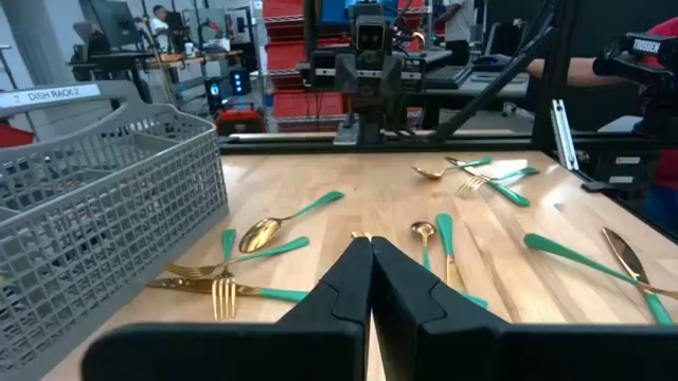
Q: If the fork at (196, 273) were nudged slightly rightward in the image, would it get farther sideways from the teal handle at (335, 195)?
A. no B. yes
A: A. no
Q: If I flick the basket at (113, 189) sideways toward whichever left-or-right border of the image is farthest, does it go right or left?
A. left B. right
A: B. right
Q: If your eyes travel down the frame, which of the teal handle at (335, 195) or the fork at (196, 273) is the final one they meet?
A. the teal handle B. the fork
A: B. the fork
Q: In a 180-degree rotated copy of this photo, is the gripper to the right of the spoon at (265, 229)?
A. no B. yes
A: A. no
Q: Drawing a vertical line through the teal handle at (335, 195), how many of the fork at (196, 273) and the teal handle at (335, 195) lie strictly to its left in the picture: none or one?
A. none B. one
A: B. one
